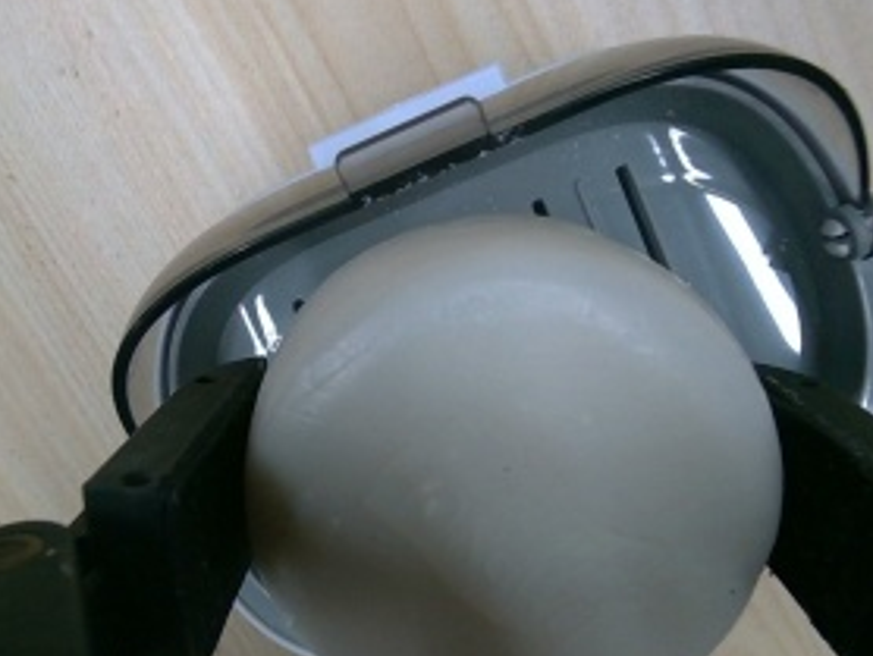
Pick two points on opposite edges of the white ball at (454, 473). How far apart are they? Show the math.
True span ≈ 6.1 cm
Edge pixels: (249, 473), (780, 473)
Apparent span = 780 - 249 = 531 px
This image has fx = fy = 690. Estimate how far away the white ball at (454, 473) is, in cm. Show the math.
Depth = focal length × true span / apparent span = 690 × 6.1 / 531 = 7.9 cm
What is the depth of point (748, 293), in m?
0.126
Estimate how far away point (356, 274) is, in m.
0.078
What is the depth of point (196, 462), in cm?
7.0
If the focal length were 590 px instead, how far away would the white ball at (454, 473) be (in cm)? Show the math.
Depth = focal length × true span / apparent span = 590 × 6.1 / 531 = 6.8 cm
